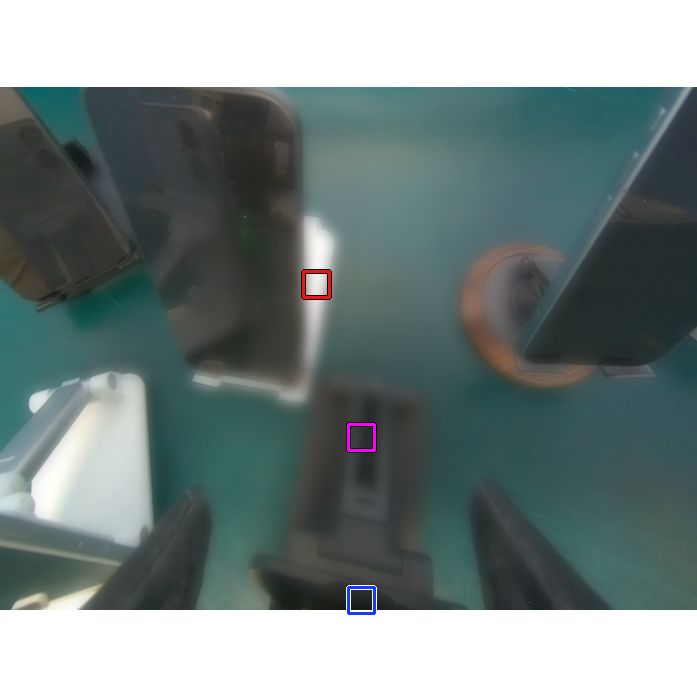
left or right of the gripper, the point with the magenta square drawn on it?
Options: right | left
right
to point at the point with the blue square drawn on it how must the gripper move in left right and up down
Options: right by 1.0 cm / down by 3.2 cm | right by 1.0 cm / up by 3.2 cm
right by 1.0 cm / down by 3.2 cm
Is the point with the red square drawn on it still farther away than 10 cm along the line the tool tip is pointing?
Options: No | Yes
Yes
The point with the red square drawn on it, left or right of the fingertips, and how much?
left by 0.7 cm
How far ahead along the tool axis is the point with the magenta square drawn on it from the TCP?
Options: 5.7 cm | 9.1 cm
5.7 cm
